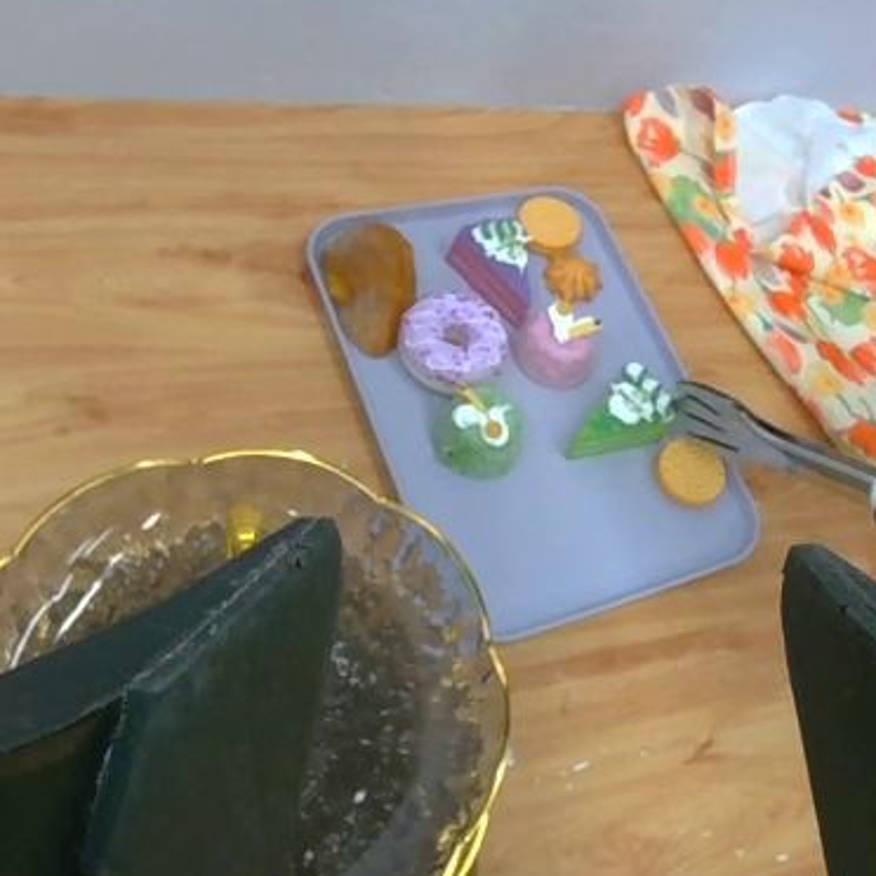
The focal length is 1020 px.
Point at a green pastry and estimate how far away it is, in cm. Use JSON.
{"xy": [481, 429], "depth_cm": 60.1}
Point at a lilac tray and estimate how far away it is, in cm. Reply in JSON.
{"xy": [571, 531], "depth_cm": 62.4}
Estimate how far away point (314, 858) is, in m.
0.28
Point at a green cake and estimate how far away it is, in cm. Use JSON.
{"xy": [625, 425], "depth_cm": 63.9}
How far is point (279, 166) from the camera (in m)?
0.70
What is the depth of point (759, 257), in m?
0.78
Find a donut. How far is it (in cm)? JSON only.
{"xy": [453, 330], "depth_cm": 64.2}
